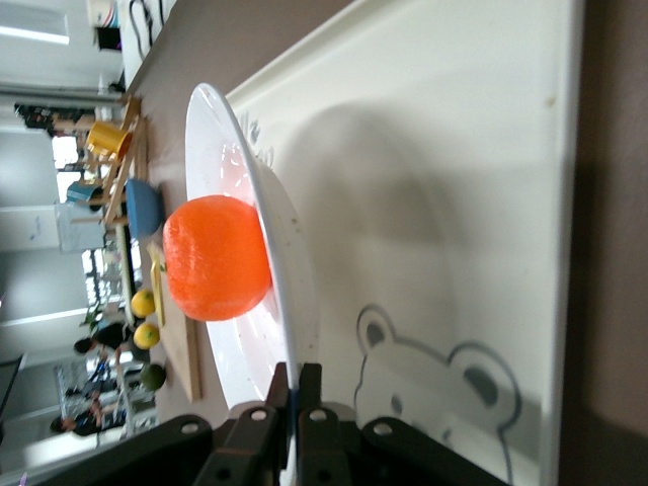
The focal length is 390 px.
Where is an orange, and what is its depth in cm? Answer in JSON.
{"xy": [213, 238], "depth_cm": 20.2}
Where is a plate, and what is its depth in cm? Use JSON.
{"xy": [287, 343], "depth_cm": 13.7}
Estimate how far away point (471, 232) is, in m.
0.152
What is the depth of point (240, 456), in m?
0.093
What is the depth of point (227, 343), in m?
0.289
